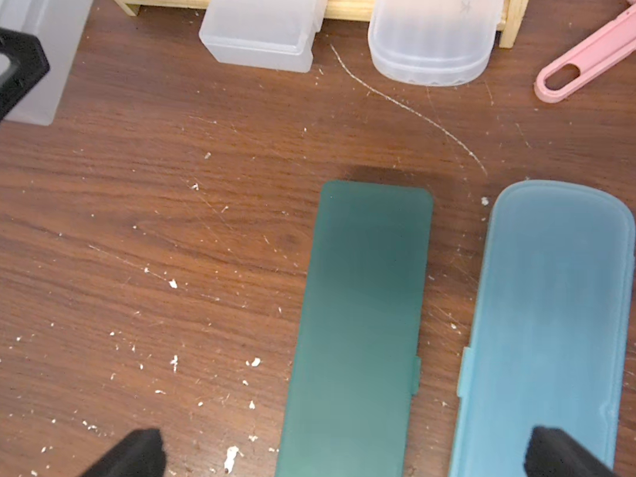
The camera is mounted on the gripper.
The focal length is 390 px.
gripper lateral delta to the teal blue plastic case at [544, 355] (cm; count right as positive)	12
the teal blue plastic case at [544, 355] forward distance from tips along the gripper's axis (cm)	10
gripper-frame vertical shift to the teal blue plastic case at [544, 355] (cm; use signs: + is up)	-7
